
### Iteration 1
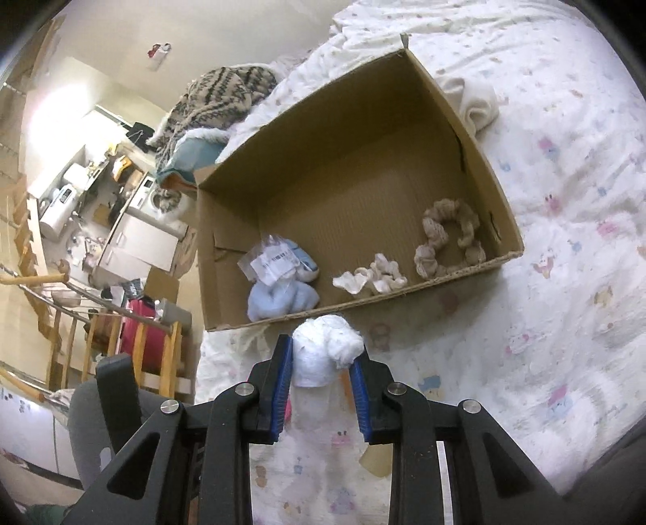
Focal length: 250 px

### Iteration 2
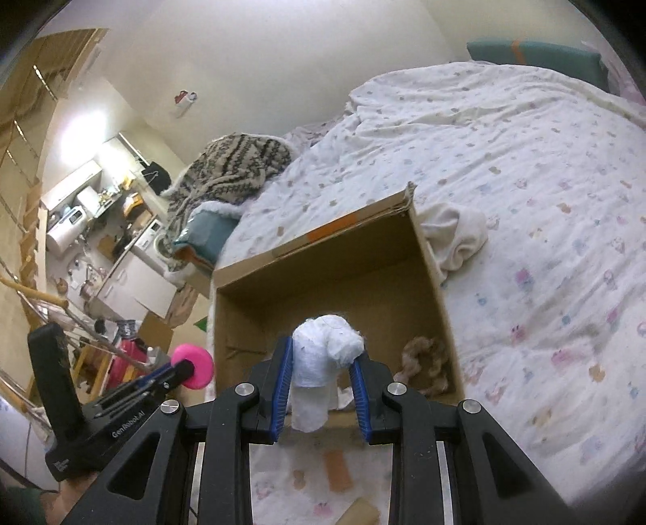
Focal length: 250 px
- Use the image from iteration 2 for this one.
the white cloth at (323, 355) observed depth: 11.5 centimeters
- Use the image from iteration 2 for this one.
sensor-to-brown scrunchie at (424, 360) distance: 25.7 centimeters
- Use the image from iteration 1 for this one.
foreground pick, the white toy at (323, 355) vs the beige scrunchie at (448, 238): The white toy
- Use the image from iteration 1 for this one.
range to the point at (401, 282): 20.5 centimeters
